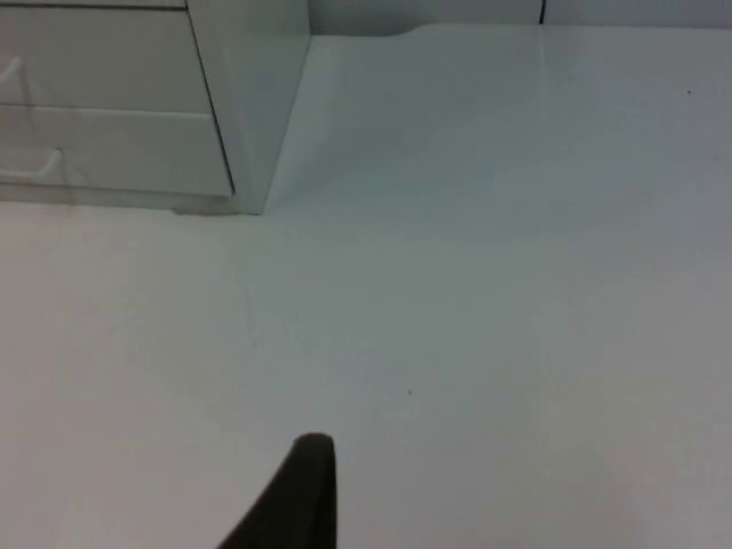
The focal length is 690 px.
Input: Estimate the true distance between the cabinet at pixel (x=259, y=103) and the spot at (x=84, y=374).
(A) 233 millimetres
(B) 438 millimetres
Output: (A)
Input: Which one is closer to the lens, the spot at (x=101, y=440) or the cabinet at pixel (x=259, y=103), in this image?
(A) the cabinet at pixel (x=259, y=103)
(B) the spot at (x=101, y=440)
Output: (B)
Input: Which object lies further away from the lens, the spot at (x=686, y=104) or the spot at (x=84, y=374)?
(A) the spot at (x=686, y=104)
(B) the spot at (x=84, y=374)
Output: (A)
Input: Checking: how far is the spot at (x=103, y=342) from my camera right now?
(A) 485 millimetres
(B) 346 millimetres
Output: (A)
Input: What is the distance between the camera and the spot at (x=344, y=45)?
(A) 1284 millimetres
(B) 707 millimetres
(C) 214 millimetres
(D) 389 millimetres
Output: (B)
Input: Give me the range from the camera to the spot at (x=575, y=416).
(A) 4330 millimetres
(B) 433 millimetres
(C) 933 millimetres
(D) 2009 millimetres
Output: (B)
